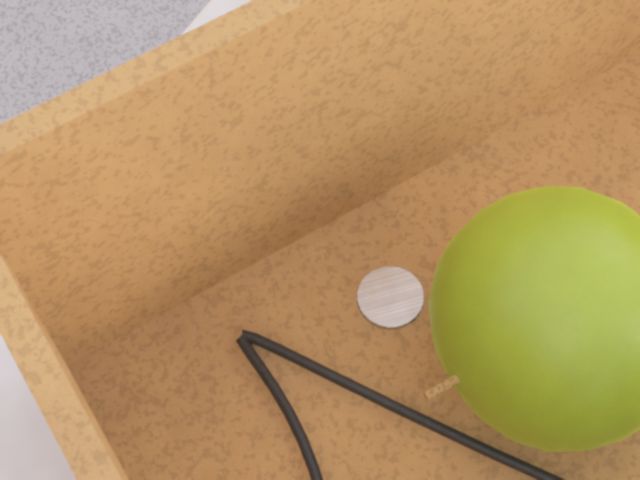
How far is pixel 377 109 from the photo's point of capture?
1.159 ft

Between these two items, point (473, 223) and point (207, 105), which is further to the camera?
point (473, 223)

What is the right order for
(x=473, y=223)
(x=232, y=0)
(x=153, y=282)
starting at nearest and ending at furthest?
(x=473, y=223)
(x=153, y=282)
(x=232, y=0)

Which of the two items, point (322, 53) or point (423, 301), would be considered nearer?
point (322, 53)

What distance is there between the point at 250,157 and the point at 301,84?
0.092 feet

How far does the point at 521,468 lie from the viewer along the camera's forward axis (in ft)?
1.163

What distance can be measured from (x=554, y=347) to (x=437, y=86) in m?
0.096

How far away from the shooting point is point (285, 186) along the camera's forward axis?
0.360 metres

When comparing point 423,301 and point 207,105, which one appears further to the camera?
point 423,301

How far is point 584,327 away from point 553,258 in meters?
0.019

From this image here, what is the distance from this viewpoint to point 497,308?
31.0cm

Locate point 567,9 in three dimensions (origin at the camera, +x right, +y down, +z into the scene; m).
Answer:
(0.075, -0.070, 0.368)

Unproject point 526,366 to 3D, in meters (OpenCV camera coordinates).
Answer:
(0.052, 0.032, 0.308)

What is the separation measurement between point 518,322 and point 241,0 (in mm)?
192

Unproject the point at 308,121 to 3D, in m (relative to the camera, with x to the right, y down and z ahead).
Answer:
(-0.003, -0.033, 0.337)

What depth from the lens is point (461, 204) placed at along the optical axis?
399 millimetres

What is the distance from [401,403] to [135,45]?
1.012m

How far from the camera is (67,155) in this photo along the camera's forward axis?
0.946 feet

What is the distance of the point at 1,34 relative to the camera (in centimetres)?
133.0

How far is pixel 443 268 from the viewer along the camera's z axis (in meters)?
0.332

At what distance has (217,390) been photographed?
37.1 cm

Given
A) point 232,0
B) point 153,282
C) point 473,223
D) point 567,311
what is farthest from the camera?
point 232,0

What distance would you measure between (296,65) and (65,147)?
6.4 centimetres
